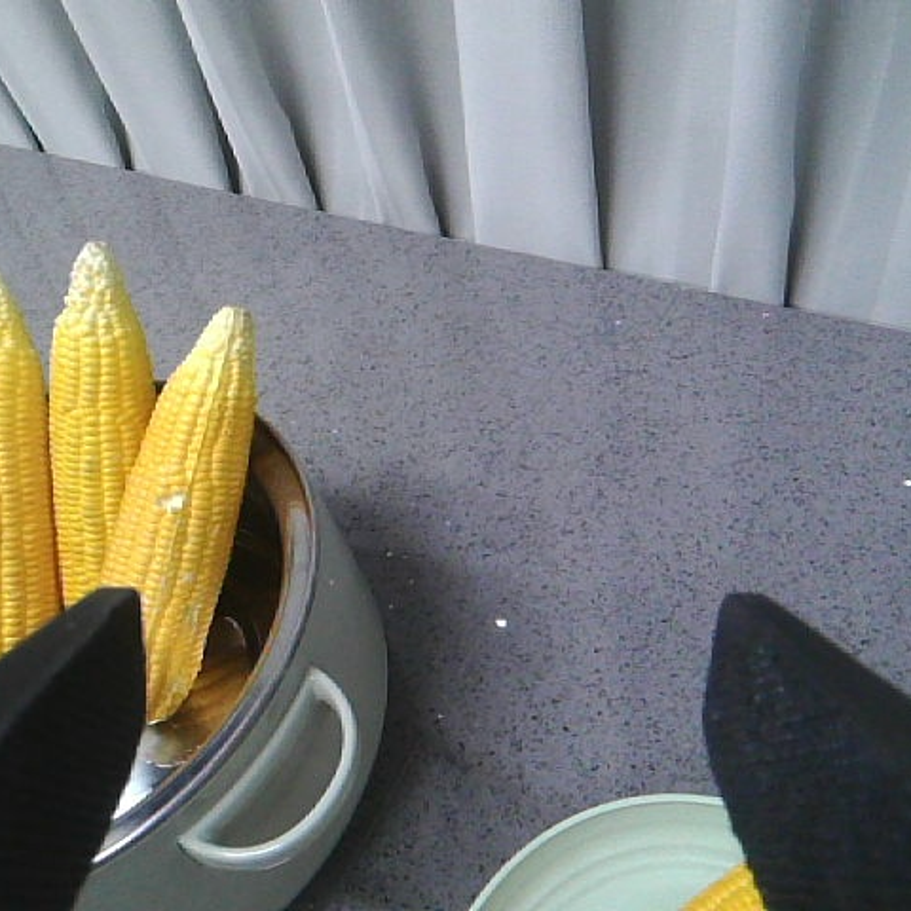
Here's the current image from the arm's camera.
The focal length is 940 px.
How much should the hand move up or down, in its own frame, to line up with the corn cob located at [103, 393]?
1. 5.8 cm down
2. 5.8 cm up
1
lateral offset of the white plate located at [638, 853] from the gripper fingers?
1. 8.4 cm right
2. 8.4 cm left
1
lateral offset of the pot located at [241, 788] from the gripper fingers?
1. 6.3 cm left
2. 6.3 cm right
1
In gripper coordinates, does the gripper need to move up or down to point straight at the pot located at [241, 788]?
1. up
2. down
2
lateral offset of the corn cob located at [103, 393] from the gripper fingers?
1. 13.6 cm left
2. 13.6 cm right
1
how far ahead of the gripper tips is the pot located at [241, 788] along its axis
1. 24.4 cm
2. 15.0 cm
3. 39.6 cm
2
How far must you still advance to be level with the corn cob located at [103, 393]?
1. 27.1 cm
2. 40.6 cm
1
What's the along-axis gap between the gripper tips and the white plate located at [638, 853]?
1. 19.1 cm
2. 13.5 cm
1
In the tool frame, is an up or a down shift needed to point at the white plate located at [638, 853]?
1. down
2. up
1
